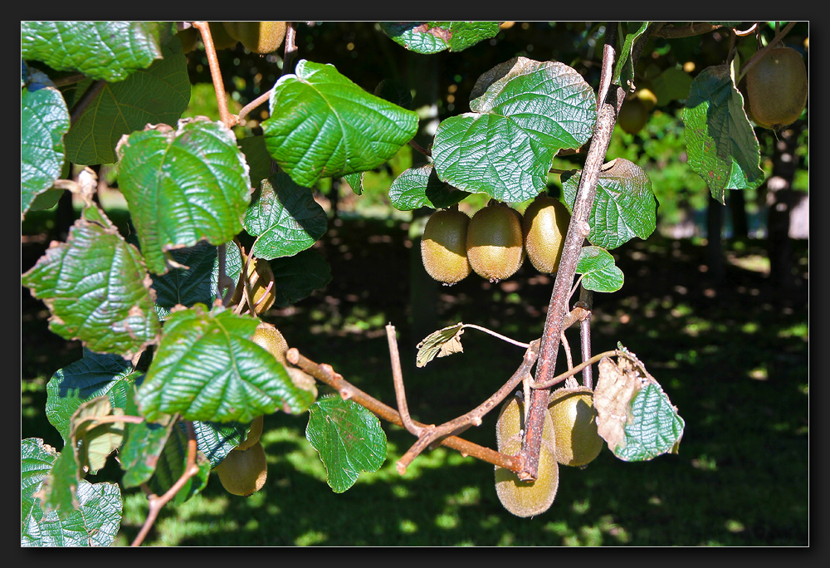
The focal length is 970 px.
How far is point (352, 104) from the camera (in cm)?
83.8
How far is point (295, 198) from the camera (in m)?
0.94
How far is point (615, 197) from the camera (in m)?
0.98
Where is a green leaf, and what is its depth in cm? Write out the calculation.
Location: (216, 370)
Edges: (153, 359), (310, 394)
Span in pixels = sqrt((310 - 153)^2 + (394 - 359)^2) = 161 px
Actual span: about 12.5 cm
Depth = focal length * actual span / span in pixels = 970 * 12.5 / 161 = 75.3 cm
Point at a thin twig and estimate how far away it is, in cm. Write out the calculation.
Location: (172, 490)
Edges: (135, 545), (195, 432)
Span in pixels = sqrt((195 - 135)^2 + (545 - 432)^2) = 128 px
Actual span: about 10.0 cm
Depth = focal length * actual span / span in pixels = 970 * 10.0 / 128 = 75.8 cm
